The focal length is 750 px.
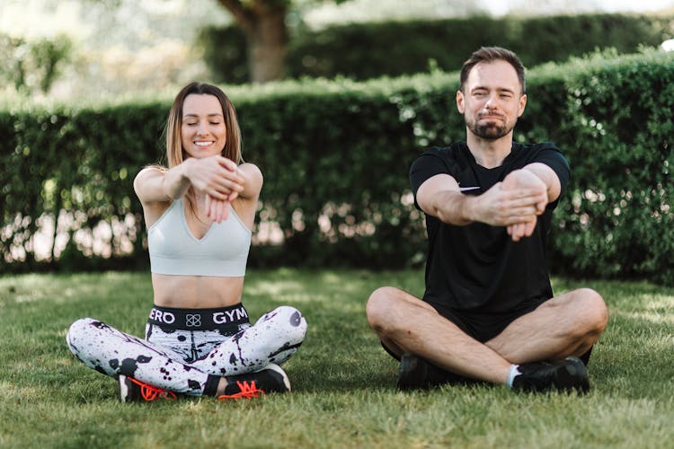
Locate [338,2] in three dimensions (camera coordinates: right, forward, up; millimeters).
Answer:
(25, 13836, 4097)

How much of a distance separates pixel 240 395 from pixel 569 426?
1.52m

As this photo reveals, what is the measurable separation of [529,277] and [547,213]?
13.3 inches

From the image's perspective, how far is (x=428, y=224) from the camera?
13.1ft

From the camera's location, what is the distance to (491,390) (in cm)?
349

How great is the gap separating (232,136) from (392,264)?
4.40 m

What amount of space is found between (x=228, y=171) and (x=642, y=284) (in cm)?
420

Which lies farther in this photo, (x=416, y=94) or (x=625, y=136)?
(x=416, y=94)

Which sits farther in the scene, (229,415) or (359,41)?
(359,41)

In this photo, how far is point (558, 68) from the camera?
669cm

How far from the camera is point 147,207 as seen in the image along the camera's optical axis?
3.94 meters

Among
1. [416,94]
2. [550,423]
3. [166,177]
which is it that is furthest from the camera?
[416,94]

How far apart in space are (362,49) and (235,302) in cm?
1295

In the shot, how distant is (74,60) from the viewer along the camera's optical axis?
16219mm

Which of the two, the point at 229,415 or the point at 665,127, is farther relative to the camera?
the point at 665,127

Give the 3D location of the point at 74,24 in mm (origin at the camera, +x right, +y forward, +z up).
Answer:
(-4883, 13953, 3714)

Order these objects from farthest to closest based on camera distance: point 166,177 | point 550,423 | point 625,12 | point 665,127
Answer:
1. point 625,12
2. point 665,127
3. point 166,177
4. point 550,423

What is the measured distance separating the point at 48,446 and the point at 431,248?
2072 mm

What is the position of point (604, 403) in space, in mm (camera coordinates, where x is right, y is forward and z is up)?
(1157, 3252, -776)

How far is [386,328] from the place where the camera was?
369 centimetres

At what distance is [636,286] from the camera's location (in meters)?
6.12

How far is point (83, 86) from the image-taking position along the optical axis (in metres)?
22.2

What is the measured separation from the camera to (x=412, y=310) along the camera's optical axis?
3.68m
